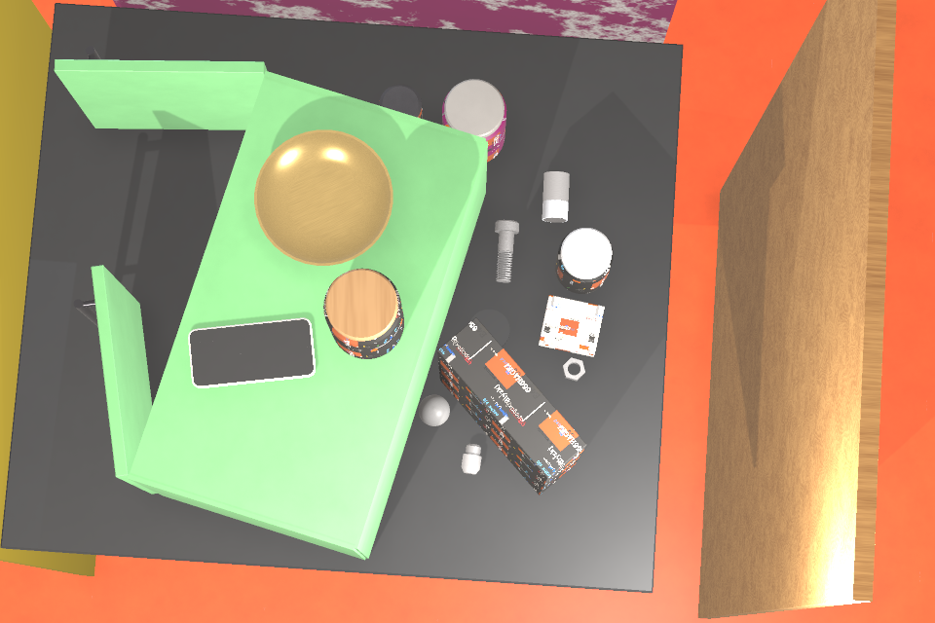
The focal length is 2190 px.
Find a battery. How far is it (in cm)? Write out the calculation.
Location: (555, 197)
Edge pixels: (554, 222), (556, 171)
Size in pixels = sqrt((556 - 554)^2 + (222 - 171)^2) = 51 px
Real size: about 6.6 cm
Depth = focal length * real size / size in pixels = 2190 * 6.6 / 51 = 283.4 cm
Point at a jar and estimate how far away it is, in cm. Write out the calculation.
Location: (583, 260)
Edge pixels: (558, 252), (609, 269)
Size in pixels = sqrt((609 - 558)^2 + (269 - 252)^2) = 54 px
Real size: about 6.6 cm
Depth = focal length * real size / size in pixels = 2190 * 6.6 / 54 = 267.7 cm
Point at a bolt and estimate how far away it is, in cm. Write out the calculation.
Location: (505, 248)
Edge pixels: (506, 220), (506, 281)
Size in pixels = 281 - 220 = 61 px
Real size: about 7.8 cm
Depth = focal length * real size / size in pixels = 2190 * 7.8 / 61 = 280.0 cm
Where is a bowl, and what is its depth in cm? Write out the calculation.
Location: (323, 198)
Edge pixels: (254, 197), (392, 197)
Size in pixels = 392 - 254 = 138 px
Real size: about 15.9 cm
Depth = focal length * real size / size in pixels = 2190 * 15.9 / 138 = 252.3 cm
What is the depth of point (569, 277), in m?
2.730
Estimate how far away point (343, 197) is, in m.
2.536
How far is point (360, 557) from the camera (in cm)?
269.1
